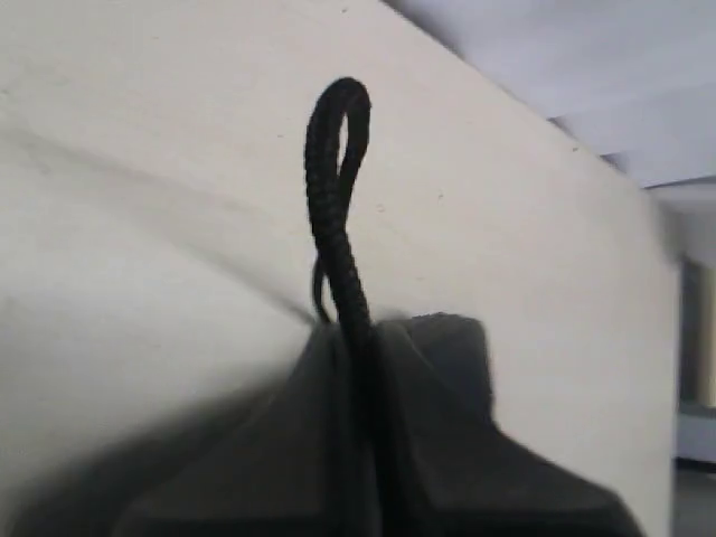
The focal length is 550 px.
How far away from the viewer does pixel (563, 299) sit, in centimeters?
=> 60.4cm
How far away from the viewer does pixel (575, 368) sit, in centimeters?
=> 61.6cm
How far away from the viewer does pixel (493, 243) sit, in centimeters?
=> 50.4cm
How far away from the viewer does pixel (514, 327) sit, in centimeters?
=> 52.3cm
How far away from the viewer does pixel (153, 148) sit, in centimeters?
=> 27.4cm
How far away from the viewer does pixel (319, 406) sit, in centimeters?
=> 8.7cm
